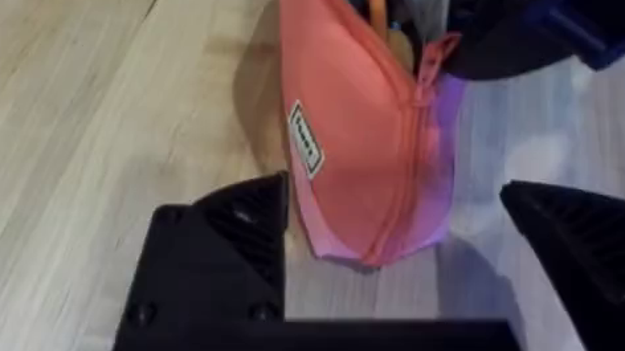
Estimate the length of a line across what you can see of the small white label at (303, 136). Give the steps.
True size ≈ 3.3 cm
Opposite edges: (292, 110), (318, 171)
Size in pixels = √((318 - 292)² + (171 - 110)²) = 66 px
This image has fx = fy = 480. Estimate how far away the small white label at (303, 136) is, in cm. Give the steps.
Distance = focal length × true size / size in pixels = 480 × 3.3 / 66 = 24.0 cm
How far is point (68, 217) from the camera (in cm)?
25.7
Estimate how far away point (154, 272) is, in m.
0.135
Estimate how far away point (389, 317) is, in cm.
25.1
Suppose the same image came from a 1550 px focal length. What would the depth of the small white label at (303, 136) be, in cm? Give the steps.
Distance = focal length × true size / size in pixels = 1550 × 3.3 / 66 = 77.5 cm
